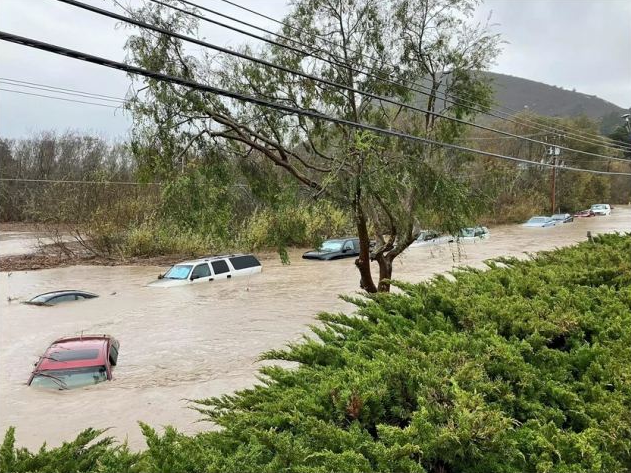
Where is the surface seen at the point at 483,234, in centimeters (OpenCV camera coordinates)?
(962, -11, 2981)

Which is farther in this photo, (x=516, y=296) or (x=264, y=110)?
(x=264, y=110)

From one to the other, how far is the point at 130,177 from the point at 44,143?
52.7 feet

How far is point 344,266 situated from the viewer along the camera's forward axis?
23.1 m

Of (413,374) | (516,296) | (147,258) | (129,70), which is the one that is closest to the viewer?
(413,374)

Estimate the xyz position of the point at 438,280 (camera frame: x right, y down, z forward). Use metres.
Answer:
(1.33, 0.48, 5.64)

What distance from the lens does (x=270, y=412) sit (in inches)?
122

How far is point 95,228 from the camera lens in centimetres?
2579

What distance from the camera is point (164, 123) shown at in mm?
10040

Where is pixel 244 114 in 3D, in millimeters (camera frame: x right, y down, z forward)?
(-1573, -2701, 11509)

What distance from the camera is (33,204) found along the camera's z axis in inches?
1297

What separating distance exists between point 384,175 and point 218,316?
6941 millimetres

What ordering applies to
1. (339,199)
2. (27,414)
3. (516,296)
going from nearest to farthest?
(516,296) → (27,414) → (339,199)

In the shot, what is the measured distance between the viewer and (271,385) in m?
3.64

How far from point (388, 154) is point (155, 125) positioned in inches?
189

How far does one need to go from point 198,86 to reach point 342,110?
8.27m

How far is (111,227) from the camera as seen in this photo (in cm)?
2597

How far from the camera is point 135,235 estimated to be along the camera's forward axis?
25.8 metres

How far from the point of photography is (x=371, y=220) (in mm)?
12321

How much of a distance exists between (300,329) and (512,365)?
1029cm

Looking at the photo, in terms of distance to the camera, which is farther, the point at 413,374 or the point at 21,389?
the point at 21,389

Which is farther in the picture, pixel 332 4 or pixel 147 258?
pixel 147 258

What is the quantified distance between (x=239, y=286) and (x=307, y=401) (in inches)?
627
